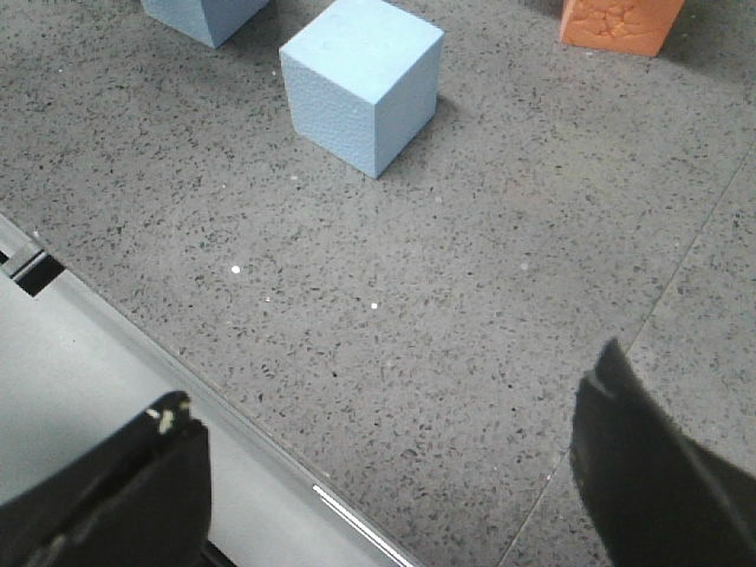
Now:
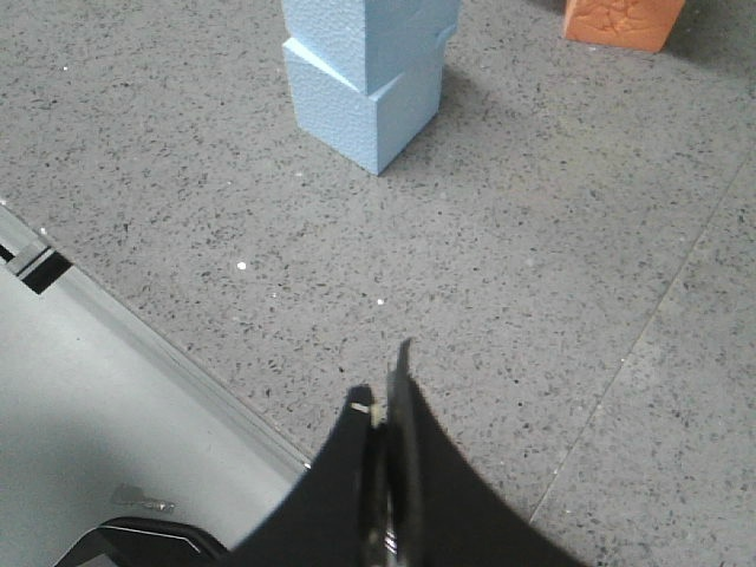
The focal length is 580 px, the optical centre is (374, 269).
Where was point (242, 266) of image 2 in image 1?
[236, 270]
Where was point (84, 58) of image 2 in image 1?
[79, 60]
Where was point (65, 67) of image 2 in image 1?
[60, 70]
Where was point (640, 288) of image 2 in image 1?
[635, 293]
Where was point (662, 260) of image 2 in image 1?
[656, 265]
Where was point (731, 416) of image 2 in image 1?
[725, 421]
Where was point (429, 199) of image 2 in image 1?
[424, 203]
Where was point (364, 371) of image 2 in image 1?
[357, 376]
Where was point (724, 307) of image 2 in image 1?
[718, 312]
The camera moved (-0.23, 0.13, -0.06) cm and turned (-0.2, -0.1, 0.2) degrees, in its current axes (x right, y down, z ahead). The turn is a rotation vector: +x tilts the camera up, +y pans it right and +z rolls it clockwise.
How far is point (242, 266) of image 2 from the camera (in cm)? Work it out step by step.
Same point in image 1: (236, 270)
Lens distortion: small
Without the rotation = (236, 270) rotated by (0.2, 0.1, -0.2) degrees = (237, 268)
Parallax in x = 237 - 242 = -5 px, too small to triangulate
Depth by eye: about 29.7 cm
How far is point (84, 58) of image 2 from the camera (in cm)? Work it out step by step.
Same point in image 1: (79, 60)
Lens distortion: small
Without the rotation = (79, 60) rotated by (0.2, 0.1, -0.2) degrees = (79, 59)
Parallax in x = 79 - 84 = -5 px, too small to triangulate
Depth by eye: about 36.4 cm
